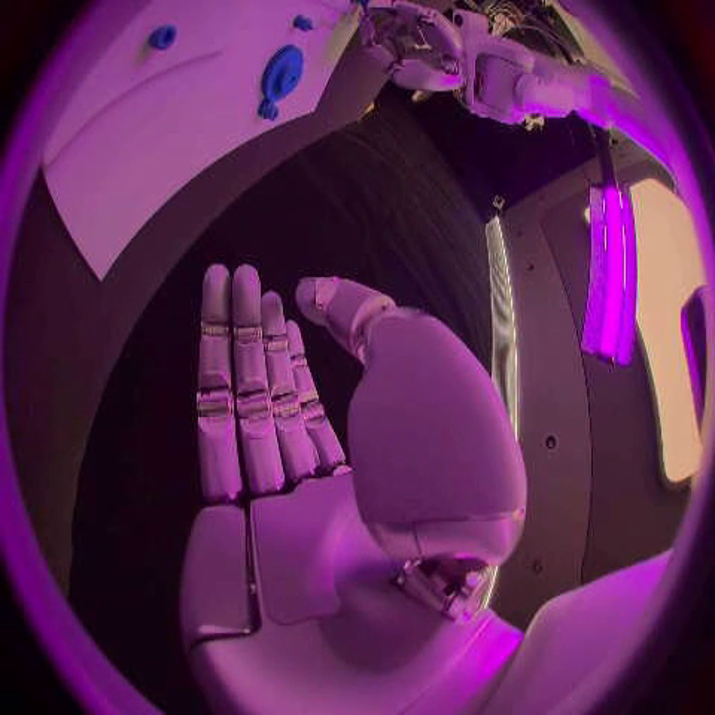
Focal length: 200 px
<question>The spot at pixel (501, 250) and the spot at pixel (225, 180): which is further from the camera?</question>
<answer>the spot at pixel (501, 250)</answer>
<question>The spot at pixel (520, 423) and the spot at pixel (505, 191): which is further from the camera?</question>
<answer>the spot at pixel (505, 191)</answer>
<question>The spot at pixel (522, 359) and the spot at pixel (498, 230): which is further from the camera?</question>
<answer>the spot at pixel (498, 230)</answer>
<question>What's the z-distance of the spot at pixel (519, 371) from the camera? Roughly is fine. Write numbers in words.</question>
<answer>one hundred fifty-three centimetres</answer>
